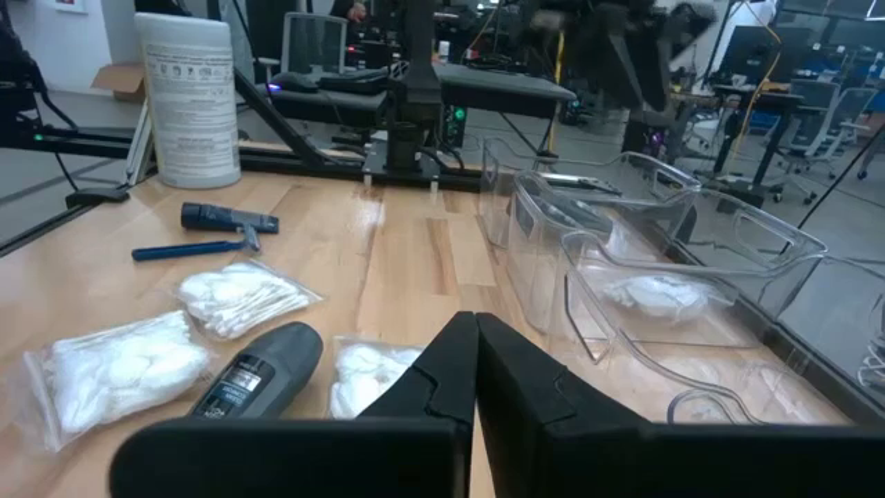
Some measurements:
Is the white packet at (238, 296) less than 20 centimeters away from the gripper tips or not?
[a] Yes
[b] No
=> b
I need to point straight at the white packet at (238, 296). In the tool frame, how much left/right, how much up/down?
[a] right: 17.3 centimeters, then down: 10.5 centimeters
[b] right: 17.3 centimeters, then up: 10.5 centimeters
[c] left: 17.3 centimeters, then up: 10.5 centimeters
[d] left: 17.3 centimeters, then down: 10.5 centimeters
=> d
